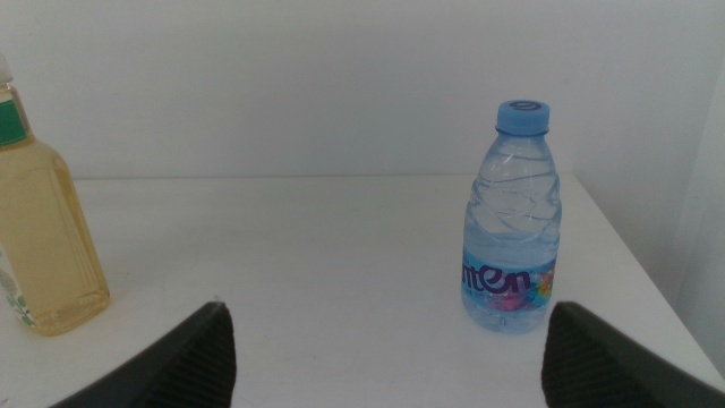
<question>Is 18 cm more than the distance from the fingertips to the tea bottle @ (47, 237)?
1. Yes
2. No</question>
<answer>2</answer>
